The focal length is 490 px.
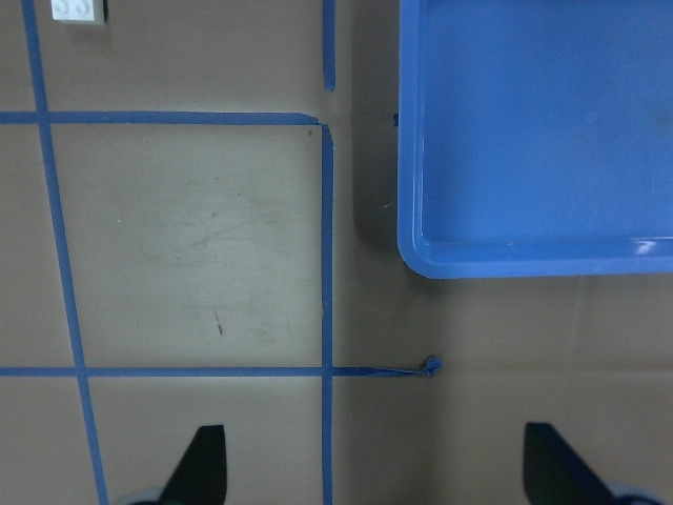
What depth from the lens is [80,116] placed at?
16.18 inches

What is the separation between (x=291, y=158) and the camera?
0.422m

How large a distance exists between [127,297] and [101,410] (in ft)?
0.424

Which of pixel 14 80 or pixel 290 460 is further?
pixel 290 460

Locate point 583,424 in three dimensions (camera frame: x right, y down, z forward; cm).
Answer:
(24.9, 17.8, 49.9)

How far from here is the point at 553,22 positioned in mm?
390

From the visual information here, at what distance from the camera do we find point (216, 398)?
0.487 m

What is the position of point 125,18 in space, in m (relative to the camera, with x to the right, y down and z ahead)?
(-0.174, -0.188, 0.391)

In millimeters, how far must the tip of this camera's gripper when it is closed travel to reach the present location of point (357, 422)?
355

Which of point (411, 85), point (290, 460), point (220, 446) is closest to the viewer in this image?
point (220, 446)

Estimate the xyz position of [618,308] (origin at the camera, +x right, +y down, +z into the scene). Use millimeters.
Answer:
(265, 54, 463)

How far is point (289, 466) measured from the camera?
51.0 cm

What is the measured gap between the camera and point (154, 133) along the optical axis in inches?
16.35

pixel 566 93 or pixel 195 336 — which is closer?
pixel 566 93

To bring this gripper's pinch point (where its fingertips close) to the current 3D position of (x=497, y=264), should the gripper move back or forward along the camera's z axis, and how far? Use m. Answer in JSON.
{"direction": "forward", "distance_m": 0.256}

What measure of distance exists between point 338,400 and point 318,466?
82 millimetres

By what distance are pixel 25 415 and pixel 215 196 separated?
0.305 metres

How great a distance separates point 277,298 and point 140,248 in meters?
0.132

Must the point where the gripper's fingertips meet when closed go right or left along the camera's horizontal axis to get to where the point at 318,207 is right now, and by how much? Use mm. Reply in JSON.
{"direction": "left", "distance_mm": 32}

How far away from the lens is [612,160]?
42.2cm

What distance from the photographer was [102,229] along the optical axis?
438 millimetres

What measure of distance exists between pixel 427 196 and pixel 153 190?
24.2cm

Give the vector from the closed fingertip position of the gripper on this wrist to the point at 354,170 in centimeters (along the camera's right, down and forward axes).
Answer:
(0.0, -12.9, 26.5)

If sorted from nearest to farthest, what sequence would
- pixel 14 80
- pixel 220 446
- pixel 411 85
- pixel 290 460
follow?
pixel 220 446 < pixel 411 85 < pixel 14 80 < pixel 290 460

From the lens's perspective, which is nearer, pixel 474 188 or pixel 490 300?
pixel 474 188

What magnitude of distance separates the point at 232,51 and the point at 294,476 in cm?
41.9

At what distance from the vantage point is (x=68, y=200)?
0.430 m
